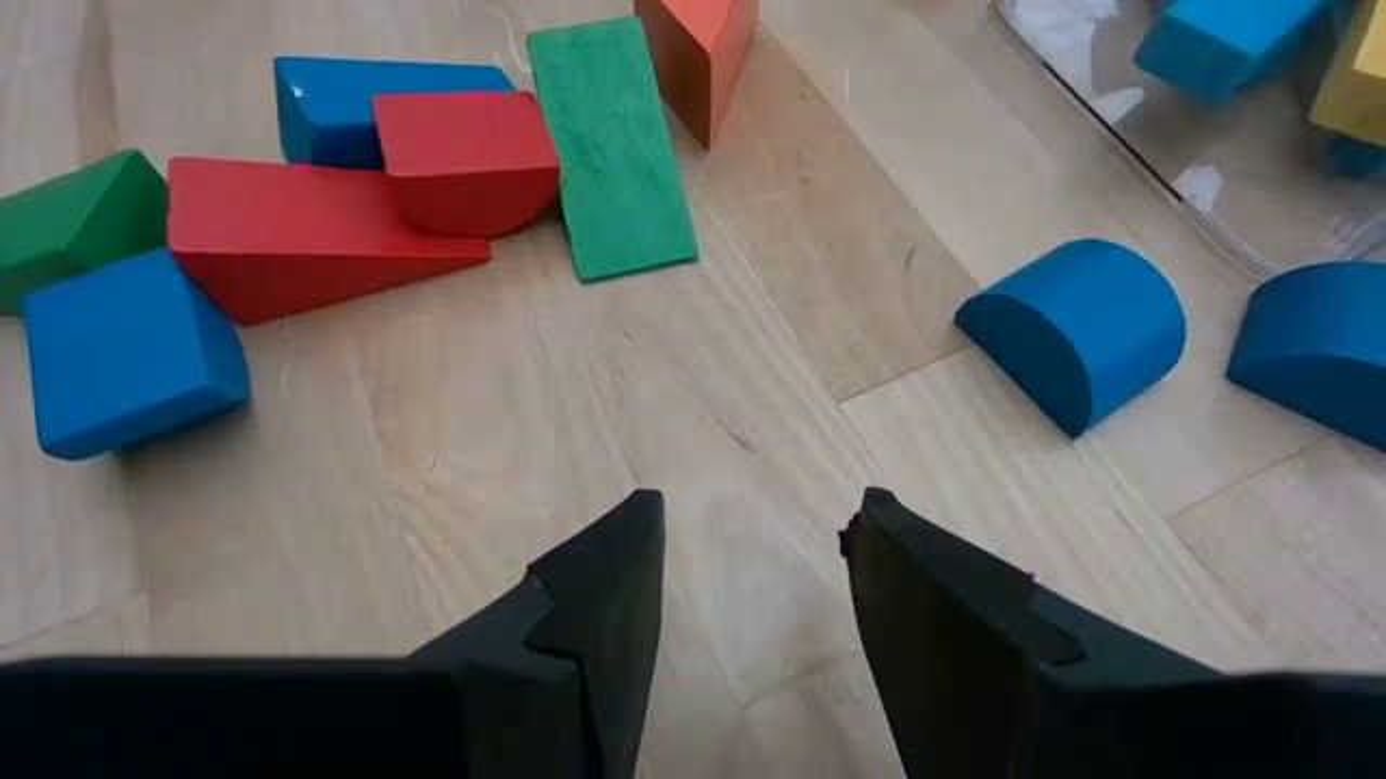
[request] What gripper opening do I need for the red block at <291, 241> in centimeters?
[reply] 3.3 centimeters
[request] Which is the closer of the two, the blue block at <137, 358> or the long green block at <629, 217>?
[reply] The blue block, I think.
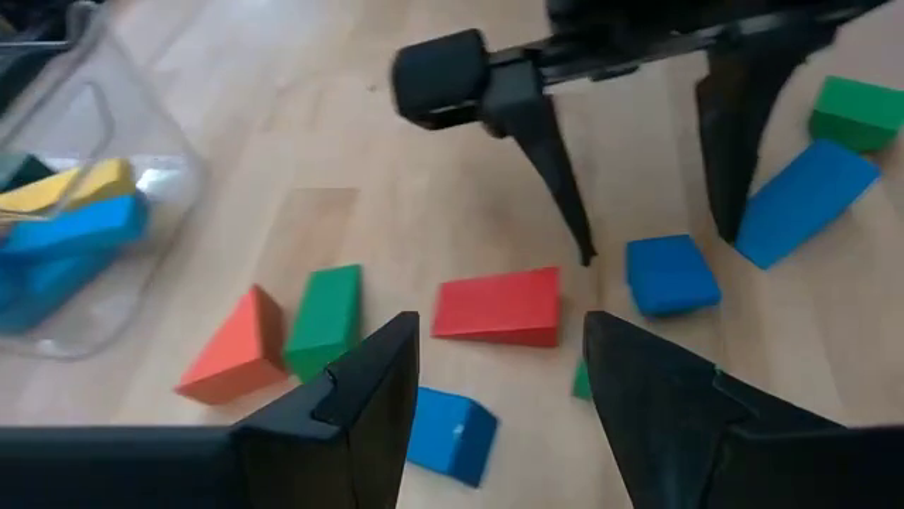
[request] Which is the closer of the two, the long green block at <325, 334> or the yellow block at <108, 183>?
[reply] The long green block, I think.
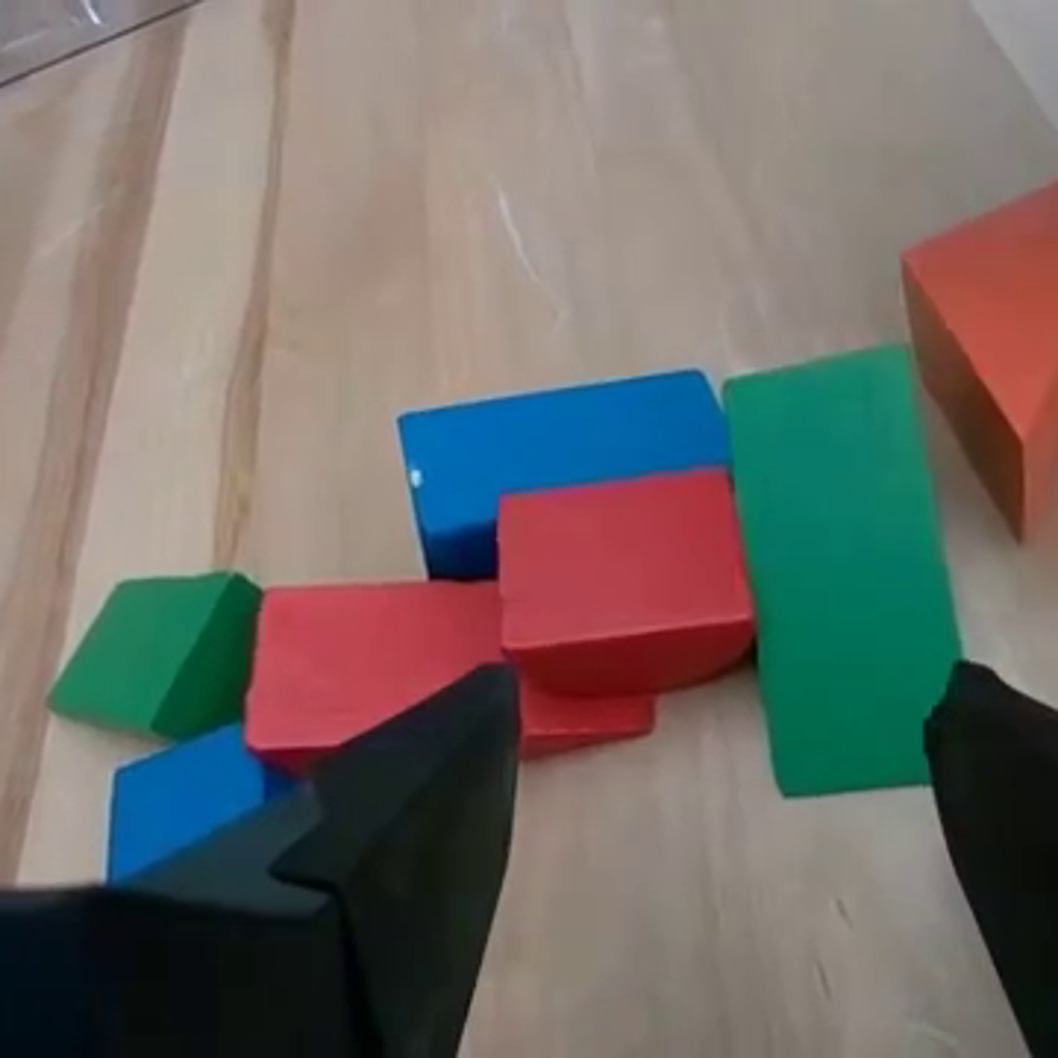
[request] Which is the closer of the two, the long green block at <847, 562> or the blue block at <624, 427>?
[reply] The long green block, I think.
